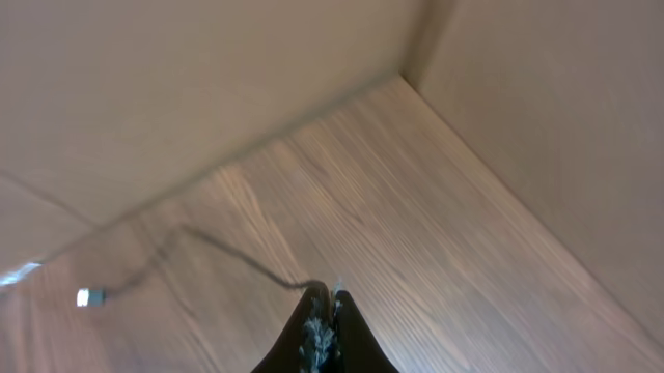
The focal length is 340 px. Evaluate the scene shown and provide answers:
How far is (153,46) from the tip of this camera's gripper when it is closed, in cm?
37.1

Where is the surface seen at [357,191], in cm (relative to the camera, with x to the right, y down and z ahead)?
(4.2, 0.7, 58.2)

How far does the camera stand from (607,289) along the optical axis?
530 millimetres

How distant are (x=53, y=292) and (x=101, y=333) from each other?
0.320 ft

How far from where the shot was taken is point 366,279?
1.700 ft

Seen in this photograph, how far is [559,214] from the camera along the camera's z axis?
1.761 feet

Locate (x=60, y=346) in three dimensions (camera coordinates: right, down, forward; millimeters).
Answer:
(-368, 216, 451)

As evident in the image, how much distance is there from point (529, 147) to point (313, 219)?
360mm

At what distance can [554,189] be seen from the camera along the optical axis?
1.715 feet

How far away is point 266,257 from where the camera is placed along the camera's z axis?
1.713 ft

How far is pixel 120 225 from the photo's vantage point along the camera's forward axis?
528mm

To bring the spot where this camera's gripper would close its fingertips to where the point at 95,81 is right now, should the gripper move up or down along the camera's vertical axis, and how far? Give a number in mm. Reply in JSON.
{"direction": "up", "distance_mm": 143}

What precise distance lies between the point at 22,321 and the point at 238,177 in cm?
35.4

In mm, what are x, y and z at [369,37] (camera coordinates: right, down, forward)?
(63, -254, 571)

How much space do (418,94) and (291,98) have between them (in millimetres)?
275

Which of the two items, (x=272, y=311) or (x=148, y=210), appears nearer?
(x=272, y=311)

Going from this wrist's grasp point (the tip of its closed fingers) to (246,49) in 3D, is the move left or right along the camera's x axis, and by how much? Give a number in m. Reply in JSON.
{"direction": "left", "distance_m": 0.111}

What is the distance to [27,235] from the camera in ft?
1.447

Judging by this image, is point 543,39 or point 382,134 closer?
point 543,39

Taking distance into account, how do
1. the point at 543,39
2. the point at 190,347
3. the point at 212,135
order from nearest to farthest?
the point at 543,39 → the point at 190,347 → the point at 212,135

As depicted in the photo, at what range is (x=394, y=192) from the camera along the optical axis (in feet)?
1.922

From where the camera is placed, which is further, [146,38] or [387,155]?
[387,155]

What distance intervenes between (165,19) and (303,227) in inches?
13.28

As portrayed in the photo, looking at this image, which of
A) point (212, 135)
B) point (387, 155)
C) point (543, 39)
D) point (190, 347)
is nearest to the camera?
point (543, 39)

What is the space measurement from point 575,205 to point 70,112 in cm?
67.1

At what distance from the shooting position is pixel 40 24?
284 millimetres

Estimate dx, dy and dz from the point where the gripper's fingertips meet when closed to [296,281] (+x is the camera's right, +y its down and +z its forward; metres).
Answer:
(-0.055, 0.109, 0.414)
